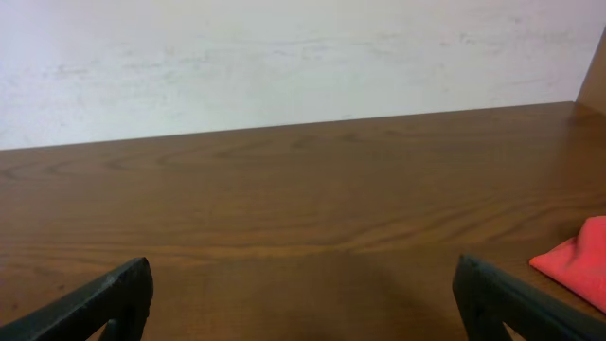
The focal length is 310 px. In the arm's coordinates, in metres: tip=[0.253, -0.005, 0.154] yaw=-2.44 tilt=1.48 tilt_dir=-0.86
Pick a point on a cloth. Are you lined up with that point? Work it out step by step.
Cloth: at (573, 263)
Where the gripper would land if it went straight down: below the picture
Error right in the picture ≈ 0.219 m
Error up in the picture ≈ 0.124 m
Picture right, in the arm's axes = (cos(yaw), sin(yaw)) = (cos(-2.44), sin(-2.44)) = (-0.764, -0.645)
Picture up, in the arm's axes = (-sin(yaw), cos(yaw)) = (0.645, -0.764)
Move = error right × picture right + error up × picture up = 0.219 × (-0.764, -0.645) + 0.124 × (0.645, -0.764) = (-0.087, -0.236) m
New position = tip + move = (0.253, -0.005) + (-0.087, -0.236) = (0.166, -0.241) m
Length of the move = √((-0.087)² + (-0.236)²) = 0.252 m
Lined up (within 0.02 m)? 0.252 ≥ 0.02, so no
